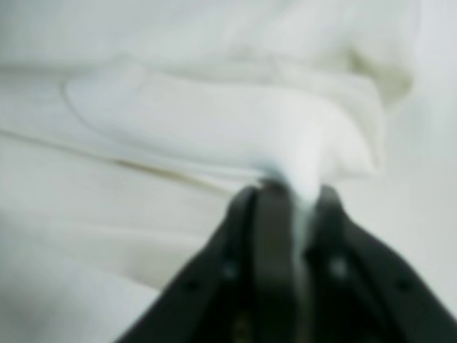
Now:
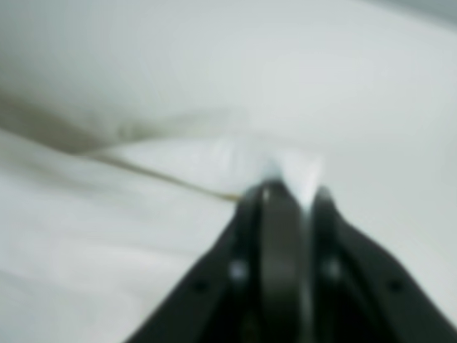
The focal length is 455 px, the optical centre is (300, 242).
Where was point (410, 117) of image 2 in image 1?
out of view
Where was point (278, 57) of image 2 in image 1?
out of view
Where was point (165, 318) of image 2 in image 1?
on the gripper
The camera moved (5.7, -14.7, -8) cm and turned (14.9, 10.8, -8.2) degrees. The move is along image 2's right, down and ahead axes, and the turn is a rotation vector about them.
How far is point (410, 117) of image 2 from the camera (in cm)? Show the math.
Match in image 1: out of view, so can't triangulate
Depth ≈ 42.1 cm
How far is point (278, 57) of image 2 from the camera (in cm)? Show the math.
Match in image 1: out of view, so can't triangulate
Depth ≈ 43.4 cm
